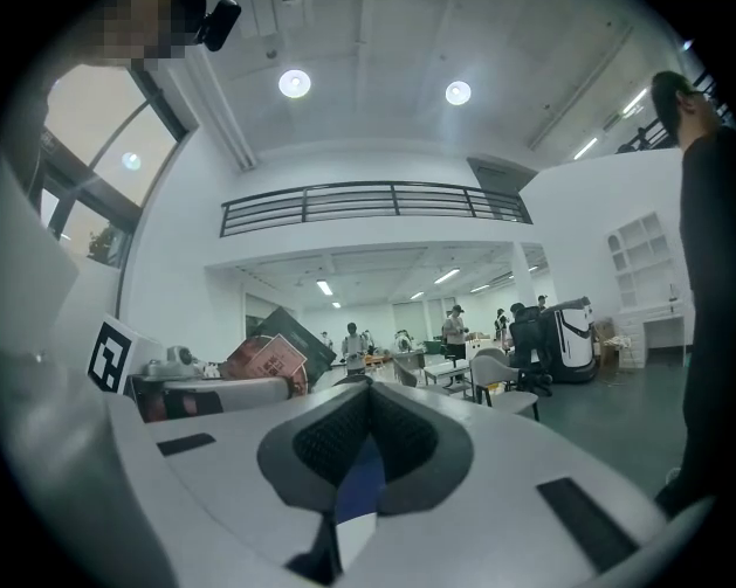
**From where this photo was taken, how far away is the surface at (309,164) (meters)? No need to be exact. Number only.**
3.24

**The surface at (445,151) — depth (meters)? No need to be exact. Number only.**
3.59

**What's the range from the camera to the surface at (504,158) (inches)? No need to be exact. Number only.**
141

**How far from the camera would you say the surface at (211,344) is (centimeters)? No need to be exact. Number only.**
233

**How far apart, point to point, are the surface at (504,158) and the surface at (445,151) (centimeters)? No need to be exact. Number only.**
200

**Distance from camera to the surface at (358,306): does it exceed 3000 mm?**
Yep

